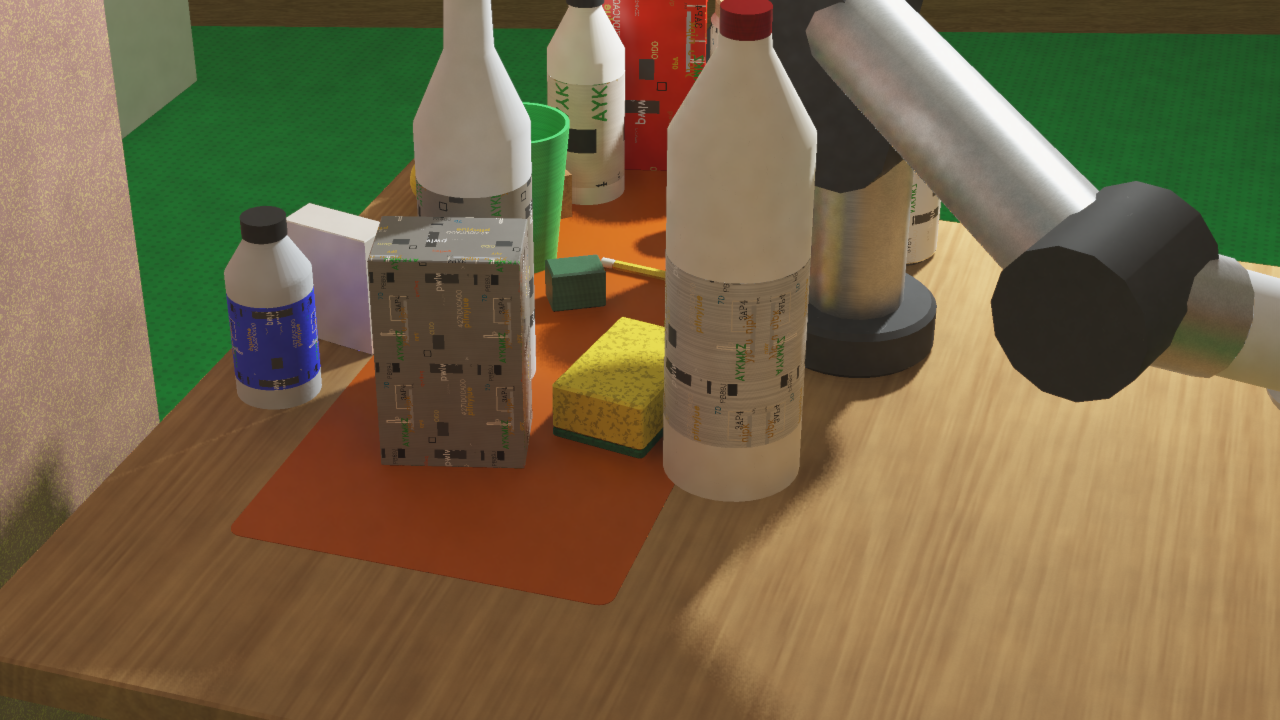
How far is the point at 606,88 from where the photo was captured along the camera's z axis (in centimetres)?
159.7

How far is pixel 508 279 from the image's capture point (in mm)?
1241

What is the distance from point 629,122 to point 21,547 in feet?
2.128

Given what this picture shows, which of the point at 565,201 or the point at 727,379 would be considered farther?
the point at 565,201

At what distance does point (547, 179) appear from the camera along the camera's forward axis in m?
1.499

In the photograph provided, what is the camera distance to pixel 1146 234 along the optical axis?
1.057m

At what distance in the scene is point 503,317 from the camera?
4.116 feet

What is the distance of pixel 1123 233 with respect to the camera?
105.0 cm

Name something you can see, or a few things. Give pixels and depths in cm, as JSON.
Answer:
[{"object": "bottle", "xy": [737, 268], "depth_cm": 119.7}, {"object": "sponge", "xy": [615, 391], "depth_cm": 131.7}]

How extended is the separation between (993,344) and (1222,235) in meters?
2.206

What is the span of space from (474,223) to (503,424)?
12.8 cm

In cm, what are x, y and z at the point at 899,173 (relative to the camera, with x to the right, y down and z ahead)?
(17.3, -12.5, 136.4)

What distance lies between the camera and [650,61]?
1.650 m

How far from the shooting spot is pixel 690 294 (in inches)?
47.95

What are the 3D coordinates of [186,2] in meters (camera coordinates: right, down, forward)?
(-0.884, -0.697, 3.982)

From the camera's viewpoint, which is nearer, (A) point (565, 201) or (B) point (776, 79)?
(B) point (776, 79)

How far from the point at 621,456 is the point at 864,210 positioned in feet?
0.769

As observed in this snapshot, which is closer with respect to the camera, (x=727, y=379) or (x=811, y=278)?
(x=727, y=379)
